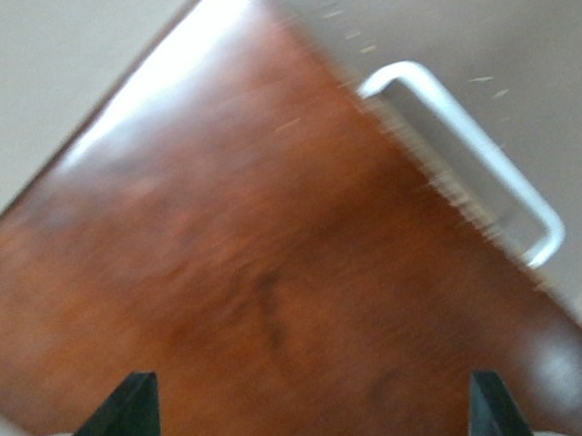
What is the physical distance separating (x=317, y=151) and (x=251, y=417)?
0.509 ft

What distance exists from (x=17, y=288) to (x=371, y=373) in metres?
0.189

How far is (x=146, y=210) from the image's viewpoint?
0.268 metres

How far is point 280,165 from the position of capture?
0.858ft

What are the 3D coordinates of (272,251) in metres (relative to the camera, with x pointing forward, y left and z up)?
(0.275, 0.009, -0.017)

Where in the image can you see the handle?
[489,148]

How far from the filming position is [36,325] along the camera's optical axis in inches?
11.27

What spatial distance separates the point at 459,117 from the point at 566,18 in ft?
0.716

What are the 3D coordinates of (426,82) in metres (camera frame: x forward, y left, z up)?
(0.305, -0.080, 0.080)

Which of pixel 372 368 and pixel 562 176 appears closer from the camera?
pixel 372 368

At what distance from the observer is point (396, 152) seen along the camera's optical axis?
0.260 metres

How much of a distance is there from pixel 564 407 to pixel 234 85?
0.882ft

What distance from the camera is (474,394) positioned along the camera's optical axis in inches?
5.52

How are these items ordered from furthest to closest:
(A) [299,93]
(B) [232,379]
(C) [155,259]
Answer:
1. (B) [232,379]
2. (C) [155,259]
3. (A) [299,93]

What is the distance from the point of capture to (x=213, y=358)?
29.4 centimetres

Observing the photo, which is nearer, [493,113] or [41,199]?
[41,199]

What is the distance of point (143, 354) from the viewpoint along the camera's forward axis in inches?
11.50

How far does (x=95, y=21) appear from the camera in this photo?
0.437 meters
